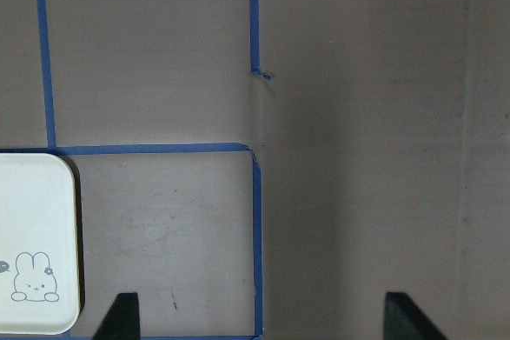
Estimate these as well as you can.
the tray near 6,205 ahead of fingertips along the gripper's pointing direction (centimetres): 31.6
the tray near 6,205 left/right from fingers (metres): left 0.287
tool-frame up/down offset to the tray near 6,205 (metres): down 0.038
